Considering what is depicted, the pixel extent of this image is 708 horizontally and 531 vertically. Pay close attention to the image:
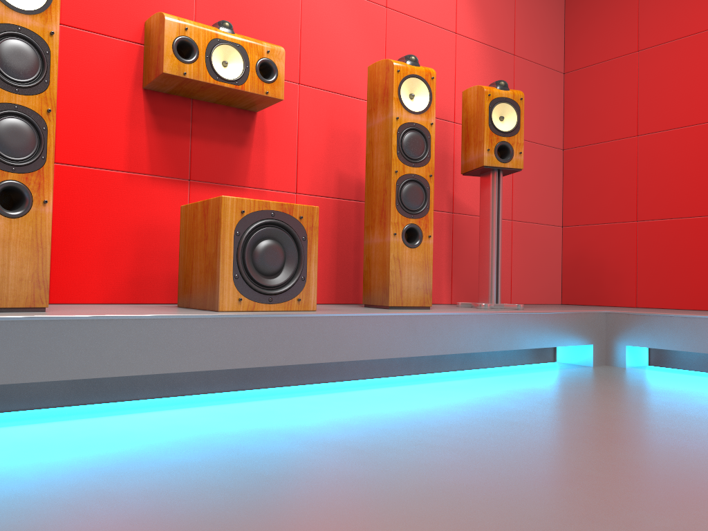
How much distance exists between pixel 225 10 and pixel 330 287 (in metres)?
1.29

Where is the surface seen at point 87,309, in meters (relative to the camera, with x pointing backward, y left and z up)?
(-1.86, 0.81, -0.13)

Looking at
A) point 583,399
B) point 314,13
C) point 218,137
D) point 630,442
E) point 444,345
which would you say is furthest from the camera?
point 314,13

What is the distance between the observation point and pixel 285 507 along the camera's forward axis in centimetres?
93

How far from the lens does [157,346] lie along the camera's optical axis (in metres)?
1.59

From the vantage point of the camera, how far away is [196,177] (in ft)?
8.16

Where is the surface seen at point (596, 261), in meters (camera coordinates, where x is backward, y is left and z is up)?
(-3.75, -1.48, 0.02)

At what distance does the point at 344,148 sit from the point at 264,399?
4.92 ft

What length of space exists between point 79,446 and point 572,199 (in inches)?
133

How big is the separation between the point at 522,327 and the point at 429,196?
0.65 meters

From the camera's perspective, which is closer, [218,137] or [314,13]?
[218,137]

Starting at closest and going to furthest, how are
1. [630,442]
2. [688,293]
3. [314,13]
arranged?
[630,442], [314,13], [688,293]

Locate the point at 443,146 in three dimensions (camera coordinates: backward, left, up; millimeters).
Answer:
(-3327, -486, 647)

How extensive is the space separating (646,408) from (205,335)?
129cm

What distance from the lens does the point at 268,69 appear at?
97.0 inches

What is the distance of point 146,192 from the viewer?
2.37 m

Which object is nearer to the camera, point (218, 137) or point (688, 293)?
point (218, 137)

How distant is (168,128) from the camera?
2.42m

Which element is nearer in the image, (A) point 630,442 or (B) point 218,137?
(A) point 630,442

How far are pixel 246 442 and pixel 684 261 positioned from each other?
289 cm

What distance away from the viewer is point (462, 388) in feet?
6.85

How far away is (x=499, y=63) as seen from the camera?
3.61 metres

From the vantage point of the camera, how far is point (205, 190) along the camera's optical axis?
8.24 feet
